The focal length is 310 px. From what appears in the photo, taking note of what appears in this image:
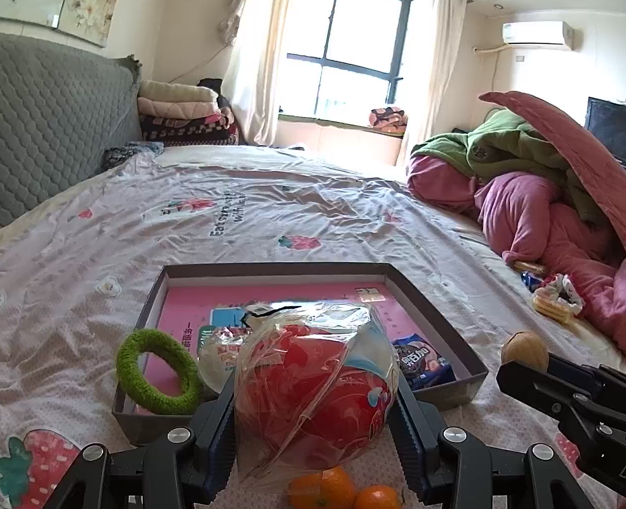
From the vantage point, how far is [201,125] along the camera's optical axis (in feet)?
5.580

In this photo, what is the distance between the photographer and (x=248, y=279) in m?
0.375

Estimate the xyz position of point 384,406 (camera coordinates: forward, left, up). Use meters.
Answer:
(0.079, -0.021, -0.043)

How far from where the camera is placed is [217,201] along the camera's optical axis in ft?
2.140

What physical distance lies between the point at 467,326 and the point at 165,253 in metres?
0.434

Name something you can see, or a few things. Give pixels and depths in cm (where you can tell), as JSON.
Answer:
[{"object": "tray", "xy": [415, 305], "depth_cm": 35.1}, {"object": "wrapped egg toy", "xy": [313, 403], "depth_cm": 6.6}, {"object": "curtained window", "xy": [350, 59]}]

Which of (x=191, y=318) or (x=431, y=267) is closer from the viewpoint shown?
(x=191, y=318)

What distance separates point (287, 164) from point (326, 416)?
1.261 m

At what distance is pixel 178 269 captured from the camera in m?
0.352

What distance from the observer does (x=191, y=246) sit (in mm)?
459

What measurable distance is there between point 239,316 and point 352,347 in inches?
10.05

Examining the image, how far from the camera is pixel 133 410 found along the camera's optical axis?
17.5cm

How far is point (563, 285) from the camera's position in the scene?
458 millimetres

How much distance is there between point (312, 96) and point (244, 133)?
4.108 feet

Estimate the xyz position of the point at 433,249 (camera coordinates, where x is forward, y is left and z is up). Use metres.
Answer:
(0.584, -0.240, 0.015)

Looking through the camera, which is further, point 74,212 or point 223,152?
point 223,152

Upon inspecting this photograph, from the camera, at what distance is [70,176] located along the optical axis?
2.652 feet

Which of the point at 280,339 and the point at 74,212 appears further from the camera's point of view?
the point at 74,212
